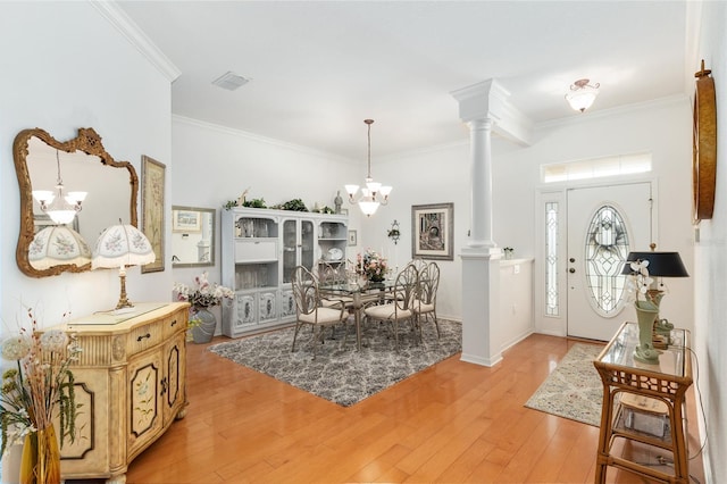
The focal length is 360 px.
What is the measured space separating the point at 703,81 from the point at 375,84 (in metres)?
2.73

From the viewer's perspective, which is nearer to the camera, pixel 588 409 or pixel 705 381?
pixel 705 381

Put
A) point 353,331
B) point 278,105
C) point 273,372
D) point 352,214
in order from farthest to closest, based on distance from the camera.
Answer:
point 352,214 → point 353,331 → point 278,105 → point 273,372

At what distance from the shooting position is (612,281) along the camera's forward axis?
4629 millimetres

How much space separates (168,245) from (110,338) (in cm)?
157

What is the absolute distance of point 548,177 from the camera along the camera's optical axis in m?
5.19

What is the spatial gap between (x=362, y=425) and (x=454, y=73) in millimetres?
3270

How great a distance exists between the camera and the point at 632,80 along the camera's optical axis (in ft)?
12.3

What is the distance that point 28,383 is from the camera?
68.1 inches

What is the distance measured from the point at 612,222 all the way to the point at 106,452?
552cm

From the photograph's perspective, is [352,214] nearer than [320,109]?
No

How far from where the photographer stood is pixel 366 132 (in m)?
5.47

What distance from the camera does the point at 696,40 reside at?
277 centimetres

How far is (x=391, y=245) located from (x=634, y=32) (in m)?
4.75

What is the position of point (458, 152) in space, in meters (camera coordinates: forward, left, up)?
(6.10, -1.61, 1.52)

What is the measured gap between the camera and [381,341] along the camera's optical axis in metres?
4.71

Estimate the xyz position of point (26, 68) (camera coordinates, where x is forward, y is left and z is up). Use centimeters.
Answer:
(188, 177, 91)

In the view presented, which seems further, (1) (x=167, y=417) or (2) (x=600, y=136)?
(2) (x=600, y=136)

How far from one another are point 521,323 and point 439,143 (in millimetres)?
3205

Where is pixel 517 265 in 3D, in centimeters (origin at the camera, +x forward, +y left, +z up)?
(473, -203, -31)

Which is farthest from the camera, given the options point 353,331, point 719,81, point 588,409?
point 353,331

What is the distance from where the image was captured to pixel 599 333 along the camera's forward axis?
4.72m

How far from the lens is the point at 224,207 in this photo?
5.18m
